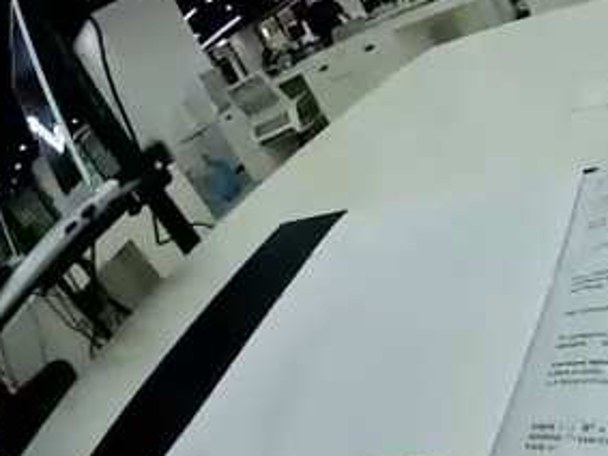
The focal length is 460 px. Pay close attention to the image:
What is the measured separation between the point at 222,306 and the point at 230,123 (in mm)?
3297

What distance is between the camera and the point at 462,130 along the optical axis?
1.321 feet

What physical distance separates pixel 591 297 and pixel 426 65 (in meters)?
0.761

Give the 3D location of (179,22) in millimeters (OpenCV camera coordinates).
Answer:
(-1469, -2266, 4578)

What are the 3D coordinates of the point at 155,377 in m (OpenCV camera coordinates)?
(-0.121, 0.113, 0.332)

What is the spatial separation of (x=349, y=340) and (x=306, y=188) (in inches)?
12.06

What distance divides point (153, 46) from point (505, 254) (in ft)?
16.182

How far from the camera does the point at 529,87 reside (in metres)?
0.412

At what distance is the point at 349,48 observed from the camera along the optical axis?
2682 millimetres

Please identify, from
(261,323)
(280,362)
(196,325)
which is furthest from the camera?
(196,325)

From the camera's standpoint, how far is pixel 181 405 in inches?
10.80

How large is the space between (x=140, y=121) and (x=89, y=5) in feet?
4.708

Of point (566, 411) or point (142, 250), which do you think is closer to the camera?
point (566, 411)

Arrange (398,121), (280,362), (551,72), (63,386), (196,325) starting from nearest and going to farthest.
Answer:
(280,362) < (196,325) < (551,72) < (398,121) < (63,386)

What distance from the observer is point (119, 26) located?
4175 millimetres

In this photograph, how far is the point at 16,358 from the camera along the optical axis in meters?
1.486

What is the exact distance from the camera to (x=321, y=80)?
2797 mm

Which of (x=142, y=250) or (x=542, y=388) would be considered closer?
(x=542, y=388)

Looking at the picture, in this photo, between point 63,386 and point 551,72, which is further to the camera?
point 63,386

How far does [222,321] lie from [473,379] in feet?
0.759

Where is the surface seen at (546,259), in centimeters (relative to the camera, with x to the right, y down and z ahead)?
(10.7, 1.3, 18.0)

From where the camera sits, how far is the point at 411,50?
246.3 centimetres

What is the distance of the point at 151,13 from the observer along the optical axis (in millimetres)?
4380
